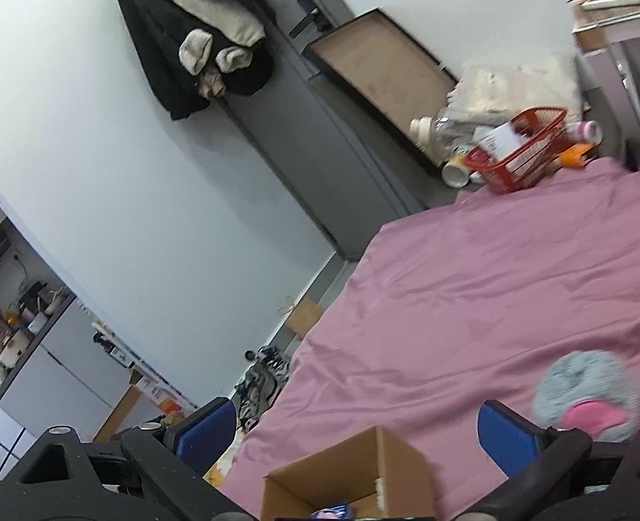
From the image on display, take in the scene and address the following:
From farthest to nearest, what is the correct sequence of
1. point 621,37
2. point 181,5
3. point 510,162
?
1. point 181,5
2. point 510,162
3. point 621,37

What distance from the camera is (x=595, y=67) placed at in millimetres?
434

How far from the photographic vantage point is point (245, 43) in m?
1.10

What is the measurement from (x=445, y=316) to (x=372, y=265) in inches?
9.04

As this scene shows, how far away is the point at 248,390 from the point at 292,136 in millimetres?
917

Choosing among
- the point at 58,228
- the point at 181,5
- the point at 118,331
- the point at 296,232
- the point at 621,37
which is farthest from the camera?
the point at 296,232

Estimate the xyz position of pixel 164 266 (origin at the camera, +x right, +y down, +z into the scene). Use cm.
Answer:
(-54.3, 1.1, 137.9)

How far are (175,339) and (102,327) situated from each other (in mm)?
353

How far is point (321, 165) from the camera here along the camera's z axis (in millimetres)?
1531

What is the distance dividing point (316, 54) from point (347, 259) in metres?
1.15

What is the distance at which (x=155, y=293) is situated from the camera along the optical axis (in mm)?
1352

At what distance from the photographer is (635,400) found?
22.3cm

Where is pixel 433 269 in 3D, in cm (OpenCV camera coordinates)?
(16.5, 1.1, 59.4)

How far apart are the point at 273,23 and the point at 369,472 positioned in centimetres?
125.6

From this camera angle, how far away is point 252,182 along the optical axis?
5.310 ft

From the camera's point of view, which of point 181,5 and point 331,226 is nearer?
point 181,5

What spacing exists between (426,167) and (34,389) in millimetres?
2295

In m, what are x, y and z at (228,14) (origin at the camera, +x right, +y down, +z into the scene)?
(-0.286, -0.740, 1.071)

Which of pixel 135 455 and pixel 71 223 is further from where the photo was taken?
pixel 71 223

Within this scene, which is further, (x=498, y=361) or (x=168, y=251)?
(x=168, y=251)

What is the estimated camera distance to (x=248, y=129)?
1600mm

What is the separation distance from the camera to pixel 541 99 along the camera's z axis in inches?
28.83

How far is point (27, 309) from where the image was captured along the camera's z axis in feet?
6.78
